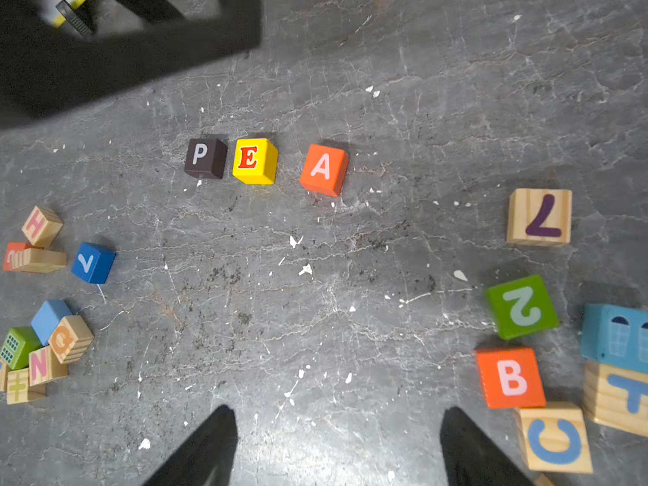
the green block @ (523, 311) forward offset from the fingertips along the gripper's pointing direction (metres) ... 0.07
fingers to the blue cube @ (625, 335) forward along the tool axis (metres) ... 0.05
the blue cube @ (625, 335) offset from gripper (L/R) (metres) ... 0.15 right
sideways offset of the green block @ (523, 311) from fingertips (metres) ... 0.10 right
